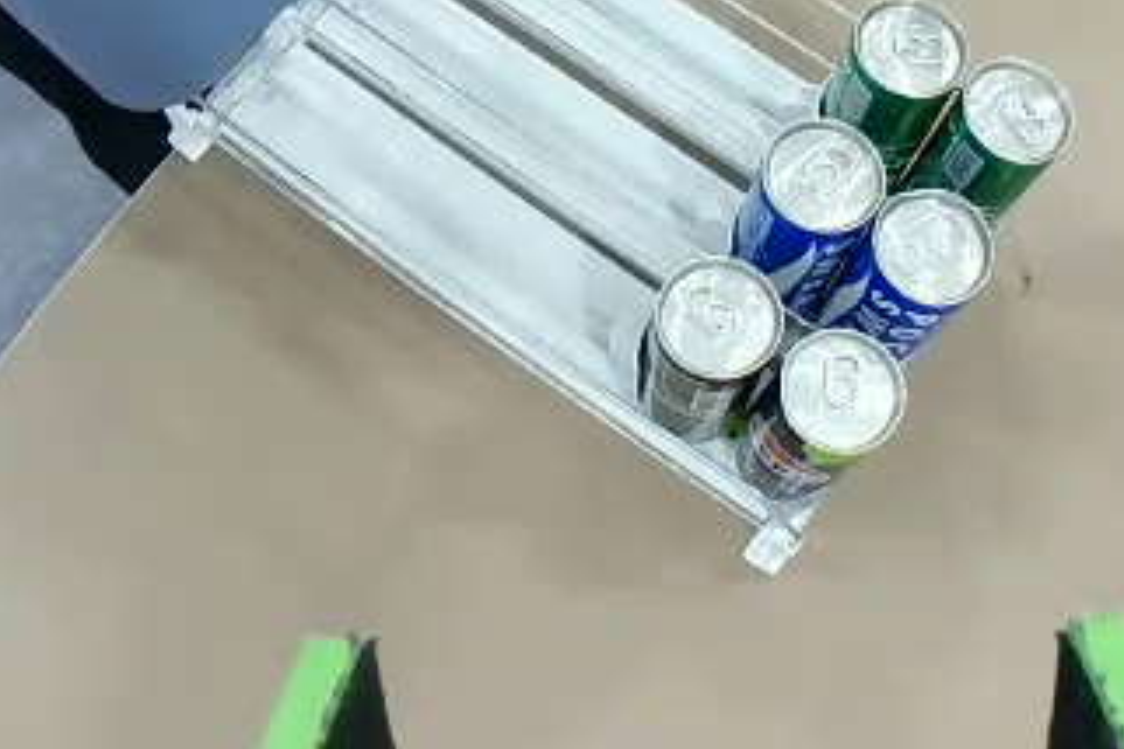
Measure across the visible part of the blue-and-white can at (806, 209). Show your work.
Physical span ≈ 4.8 cm
Opposite edges: (756, 177), (856, 241)
Span in pixels = sqrt((856 - 756)^2 + (241 - 177)^2) = 119 px
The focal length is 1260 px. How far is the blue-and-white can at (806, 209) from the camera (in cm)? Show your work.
Depth = focal length * physical span / span in pixels = 1260 * 4.8 / 119 = 50.8 cm
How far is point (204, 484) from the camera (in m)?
0.57
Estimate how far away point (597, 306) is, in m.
0.62
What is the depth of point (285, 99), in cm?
63.3
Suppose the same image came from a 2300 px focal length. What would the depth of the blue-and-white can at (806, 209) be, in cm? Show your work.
Depth = focal length * physical span / span in pixels = 2300 * 4.8 / 119 = 92.8 cm
